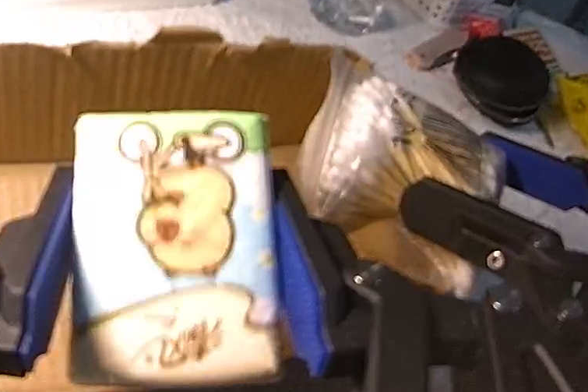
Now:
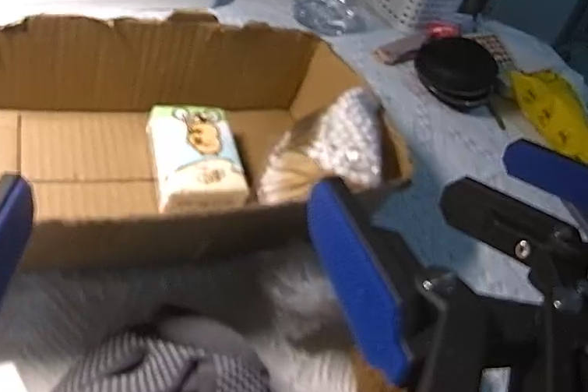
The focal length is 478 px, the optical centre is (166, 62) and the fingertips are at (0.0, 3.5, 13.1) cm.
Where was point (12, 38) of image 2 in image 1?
out of view
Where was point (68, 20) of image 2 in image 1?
[7, 50]
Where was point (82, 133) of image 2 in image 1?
[40, 193]
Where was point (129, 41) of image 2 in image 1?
[96, 72]
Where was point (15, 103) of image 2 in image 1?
out of view
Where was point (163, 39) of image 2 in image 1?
[144, 67]
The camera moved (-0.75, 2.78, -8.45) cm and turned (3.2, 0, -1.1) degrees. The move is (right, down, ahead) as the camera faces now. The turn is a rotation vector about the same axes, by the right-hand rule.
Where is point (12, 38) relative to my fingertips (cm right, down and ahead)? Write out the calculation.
Same point in image 1: out of view, so can't triangulate
Depth by eye: about 26.4 cm
Right of the camera: about -8.8 cm
Down from the camera: about -1.4 cm
From the fingertips = (right, down, depth) - fingertips = (-8.8, -1.4, 26.4) - (0.0, 3.5, 13.1) = (-8.8, -4.9, 13.3) cm
Between the fingers? no
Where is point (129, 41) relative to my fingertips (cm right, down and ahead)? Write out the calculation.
Same point in image 1: (96, 72)
Lens distortion: small
With the camera's turn undone = (96, 72) rotated by (-3.2, 0, 1.1) degrees = (95, 97)
Disparity in y = 97 - 41 = 56 px
Pixels from centre = 97 - 62 = 35 px
Depth = (focal length * move down - pixels from centre * move ahead) / disparity = (478 * 2.78 - 35 * (-8.45)) / 56 = (1328.84 - (-295.75)) / 56 = 1624.59 / 56 = 29.0 cm
Right of the camera = (x - centre x) * depth / focal length = (129 - 166) * 29.0 / 478 = -2.2 cm
Down from the camera = (y - centre y) * depth / focal length = (41 - 62) * 29.0 / 478 = -1.3 cm
From the fingertips = (right, down, depth) - fingertips = (-2.2, -1.3, 29.0) - (0.0, 3.5, 13.1) = (-2.2, -4.8, 15.9) cm
Between the fingers? no
